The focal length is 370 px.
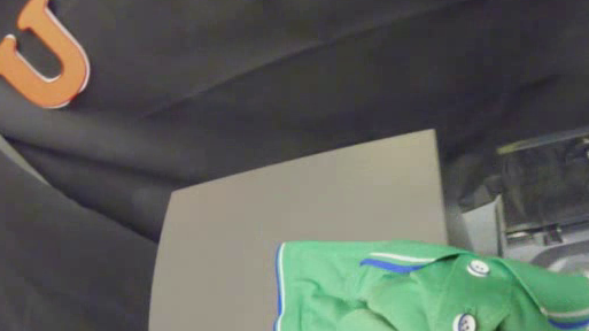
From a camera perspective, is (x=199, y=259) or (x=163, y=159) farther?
(x=163, y=159)

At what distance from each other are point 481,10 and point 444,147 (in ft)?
1.470

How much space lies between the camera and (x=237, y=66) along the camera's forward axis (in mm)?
664

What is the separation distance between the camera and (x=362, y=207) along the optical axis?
13.62 inches

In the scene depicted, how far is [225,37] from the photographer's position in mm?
605

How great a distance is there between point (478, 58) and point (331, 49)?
28.3 centimetres

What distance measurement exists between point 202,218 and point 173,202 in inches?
3.69

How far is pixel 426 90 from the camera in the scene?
0.705m

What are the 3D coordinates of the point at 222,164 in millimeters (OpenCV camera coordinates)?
(-189, -5, 937)

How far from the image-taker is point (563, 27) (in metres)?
0.529

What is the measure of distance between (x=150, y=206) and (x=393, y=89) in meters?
0.812

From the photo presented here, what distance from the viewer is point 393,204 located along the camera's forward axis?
33.1 centimetres

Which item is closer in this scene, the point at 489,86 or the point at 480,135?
the point at 489,86

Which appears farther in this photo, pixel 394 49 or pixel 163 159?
pixel 163 159

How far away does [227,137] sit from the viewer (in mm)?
844

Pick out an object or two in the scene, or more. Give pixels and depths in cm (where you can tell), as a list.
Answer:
- grey table (252, 263): 38.3 cm
- green polo shirt (378, 309)

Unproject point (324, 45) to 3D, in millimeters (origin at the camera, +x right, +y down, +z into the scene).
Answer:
(35, -236, 617)

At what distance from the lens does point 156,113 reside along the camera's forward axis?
77.0 cm
